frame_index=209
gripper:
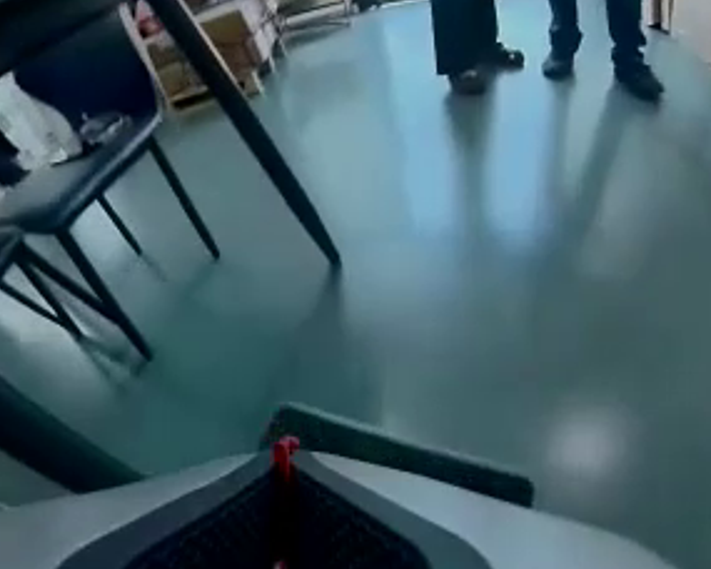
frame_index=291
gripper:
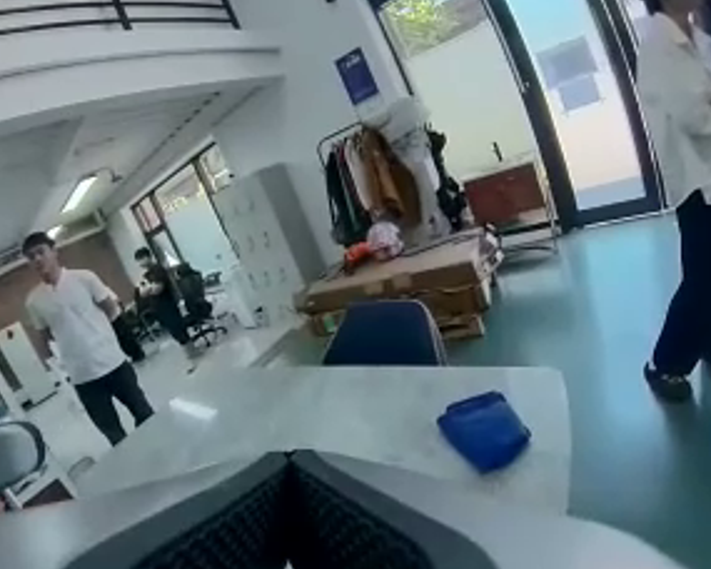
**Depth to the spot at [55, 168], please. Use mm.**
2862

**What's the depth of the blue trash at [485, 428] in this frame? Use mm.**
562

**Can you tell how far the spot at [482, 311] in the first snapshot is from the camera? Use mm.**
762

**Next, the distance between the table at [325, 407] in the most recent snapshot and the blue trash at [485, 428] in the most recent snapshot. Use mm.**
379

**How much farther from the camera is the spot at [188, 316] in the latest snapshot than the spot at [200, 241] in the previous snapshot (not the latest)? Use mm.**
3818

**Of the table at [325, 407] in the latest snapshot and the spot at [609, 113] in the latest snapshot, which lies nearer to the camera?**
table at [325, 407] in the latest snapshot

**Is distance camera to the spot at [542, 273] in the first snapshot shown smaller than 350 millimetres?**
no

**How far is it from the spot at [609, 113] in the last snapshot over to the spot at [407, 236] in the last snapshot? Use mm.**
1856

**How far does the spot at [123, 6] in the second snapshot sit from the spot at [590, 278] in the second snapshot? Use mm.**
3955

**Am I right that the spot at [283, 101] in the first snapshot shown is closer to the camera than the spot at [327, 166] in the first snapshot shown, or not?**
no

